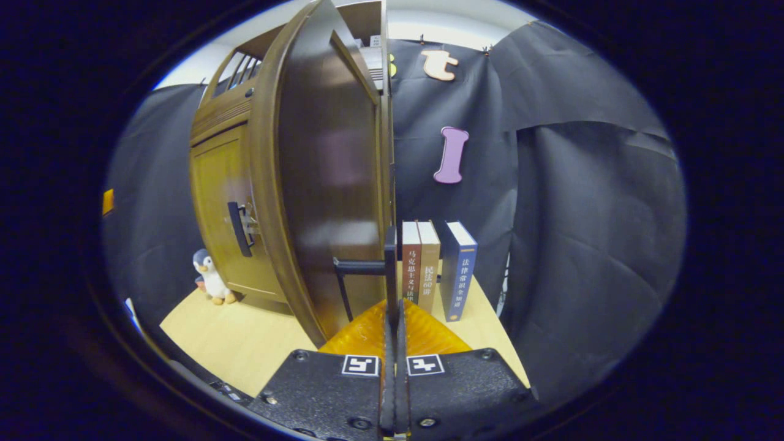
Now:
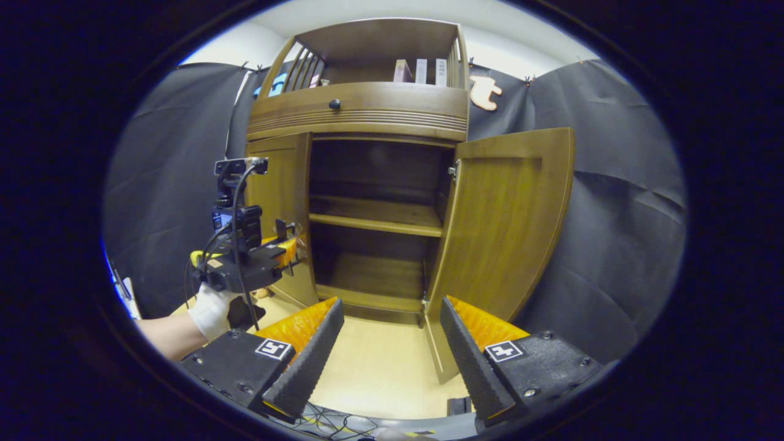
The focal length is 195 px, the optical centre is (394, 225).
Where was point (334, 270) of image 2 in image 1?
hidden
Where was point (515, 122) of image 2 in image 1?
[478, 89]
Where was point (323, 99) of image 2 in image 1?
[243, 91]
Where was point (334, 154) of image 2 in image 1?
hidden
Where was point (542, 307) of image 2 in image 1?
[547, 286]
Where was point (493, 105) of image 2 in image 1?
[451, 75]
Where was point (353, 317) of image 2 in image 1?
hidden
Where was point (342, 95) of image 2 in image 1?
[259, 83]
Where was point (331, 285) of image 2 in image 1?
hidden
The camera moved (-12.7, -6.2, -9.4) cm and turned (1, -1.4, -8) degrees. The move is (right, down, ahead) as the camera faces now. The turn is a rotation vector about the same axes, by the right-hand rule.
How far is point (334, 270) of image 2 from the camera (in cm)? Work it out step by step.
Same point in image 1: hidden, so can't triangulate
Estimated depth ≈ 71.1 cm
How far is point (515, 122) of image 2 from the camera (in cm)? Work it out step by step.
Same point in image 1: (478, 89)
Lens distortion: too large to triangulate
Estimated depth ≈ 80.3 cm
